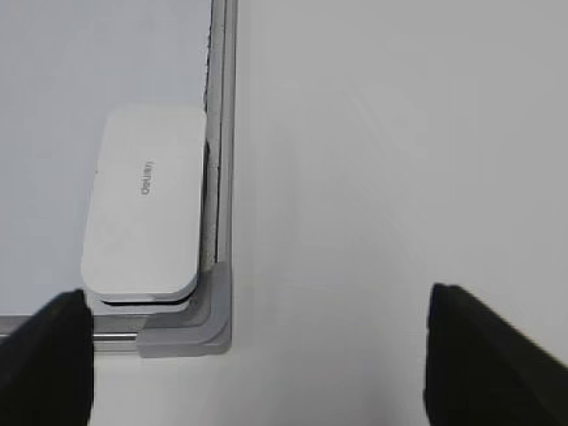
By my estimate, the spot at pixel (236, 17) is four hundred seventy-five millimetres from the camera.
Measured from the camera, the closer of the spot at pixel (67, 60) and the spot at pixel (397, 244) is the spot at pixel (397, 244).
The image puts the spot at pixel (558, 55) at a depth of four hundred fifty-eight millimetres.
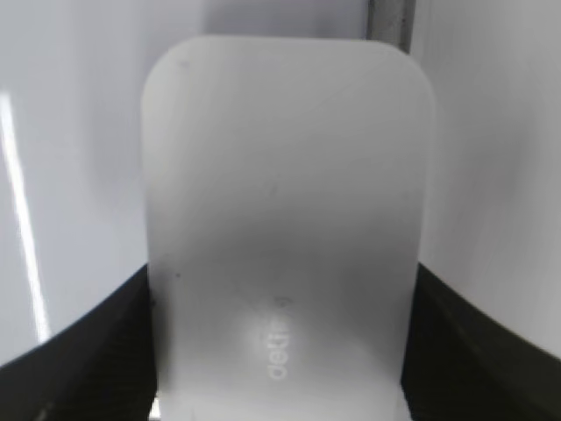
By my estimate, the spot at pixel (370, 124) is ninety millimetres from the camera.
Measured from the camera, the closer of the spot at pixel (178, 342) and the spot at pixel (66, 13) is the spot at pixel (178, 342).
The image puts the spot at pixel (353, 274) at a depth of ninety-eight millimetres.
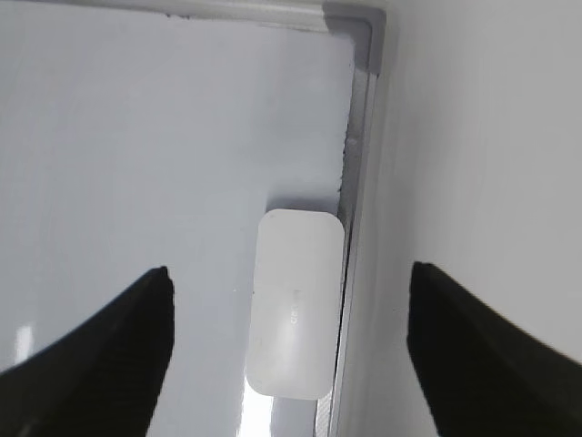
By my estimate, the spot at pixel (90, 400) is seventy-four millimetres from the camera.
Measured from the camera, the closer of the spot at pixel (73, 418) and the spot at pixel (372, 258) is the spot at pixel (73, 418).
The image puts the spot at pixel (175, 35) at a depth of three hundred forty-five millimetres.
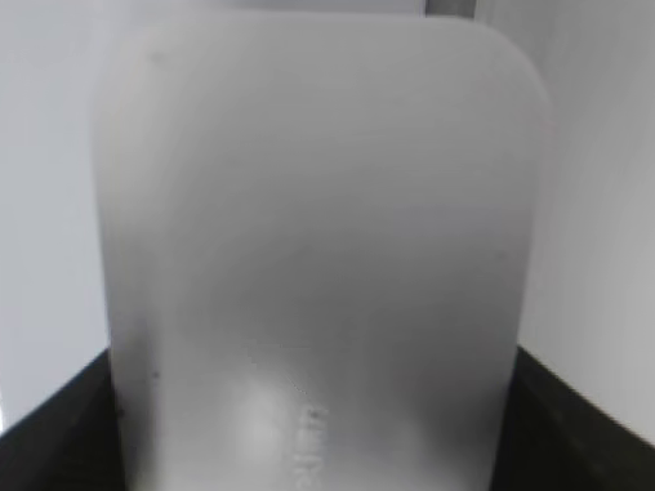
By my estimate, the spot at pixel (569, 165) is two hundred twenty-one millimetres from the camera.
The image puts the spot at pixel (270, 228) at a depth of ninety-three millimetres.
